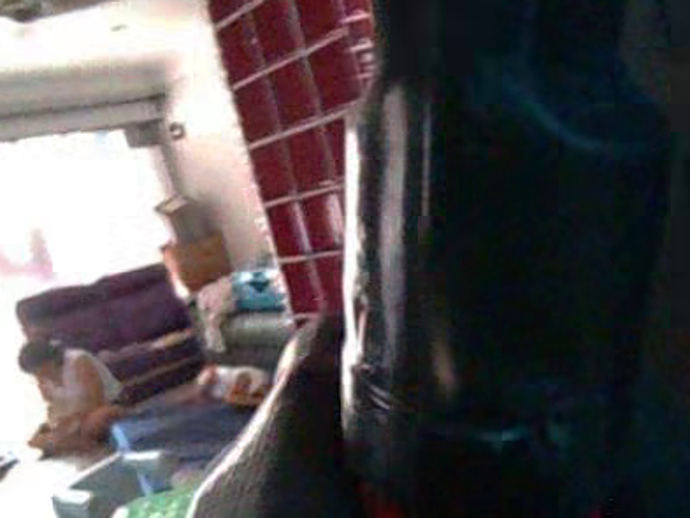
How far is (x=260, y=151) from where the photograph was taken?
0.53 meters

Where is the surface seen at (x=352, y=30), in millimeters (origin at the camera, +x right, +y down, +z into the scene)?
(5, -132, 427)

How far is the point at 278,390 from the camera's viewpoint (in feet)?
0.23

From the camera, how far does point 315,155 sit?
489 mm

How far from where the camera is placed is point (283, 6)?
46.1cm

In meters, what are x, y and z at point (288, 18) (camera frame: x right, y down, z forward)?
(-0.034, -0.149, 0.461)

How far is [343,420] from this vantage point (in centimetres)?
6.5

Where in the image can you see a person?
(67, 388)

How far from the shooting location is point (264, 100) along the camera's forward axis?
1.659ft

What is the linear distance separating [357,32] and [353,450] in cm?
39.5

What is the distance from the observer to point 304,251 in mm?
556

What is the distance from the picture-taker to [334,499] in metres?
0.06
